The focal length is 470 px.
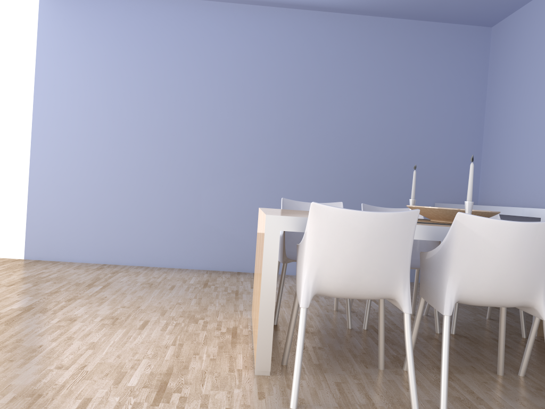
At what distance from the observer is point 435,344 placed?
2769mm

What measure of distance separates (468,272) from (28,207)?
423cm

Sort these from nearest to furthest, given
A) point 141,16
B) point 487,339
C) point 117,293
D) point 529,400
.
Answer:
point 529,400 < point 487,339 < point 117,293 < point 141,16

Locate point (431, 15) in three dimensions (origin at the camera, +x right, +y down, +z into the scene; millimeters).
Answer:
(1589, -1880, 4704)

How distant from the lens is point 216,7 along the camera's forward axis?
4724mm

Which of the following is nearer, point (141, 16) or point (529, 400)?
point (529, 400)

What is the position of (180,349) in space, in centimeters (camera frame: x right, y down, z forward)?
(-47, 73, 238)

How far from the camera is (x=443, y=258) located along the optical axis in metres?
1.99

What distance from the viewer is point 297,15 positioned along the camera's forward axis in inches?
188

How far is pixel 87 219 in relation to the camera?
4.70 metres

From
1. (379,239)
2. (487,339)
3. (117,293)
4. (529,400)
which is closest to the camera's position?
(379,239)

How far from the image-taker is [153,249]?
15.6 ft

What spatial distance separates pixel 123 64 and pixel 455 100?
3.40 meters

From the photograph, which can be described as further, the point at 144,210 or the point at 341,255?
the point at 144,210

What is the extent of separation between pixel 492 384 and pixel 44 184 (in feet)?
13.9

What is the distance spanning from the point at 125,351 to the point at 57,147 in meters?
3.04

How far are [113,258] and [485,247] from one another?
12.4ft

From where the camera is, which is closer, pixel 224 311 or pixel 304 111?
pixel 224 311

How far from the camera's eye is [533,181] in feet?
13.2

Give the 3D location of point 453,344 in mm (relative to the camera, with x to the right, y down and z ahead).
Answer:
(1070, 827, 2794)

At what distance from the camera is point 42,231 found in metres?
4.68

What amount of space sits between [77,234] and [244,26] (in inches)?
105

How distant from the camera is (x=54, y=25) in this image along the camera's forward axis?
182 inches
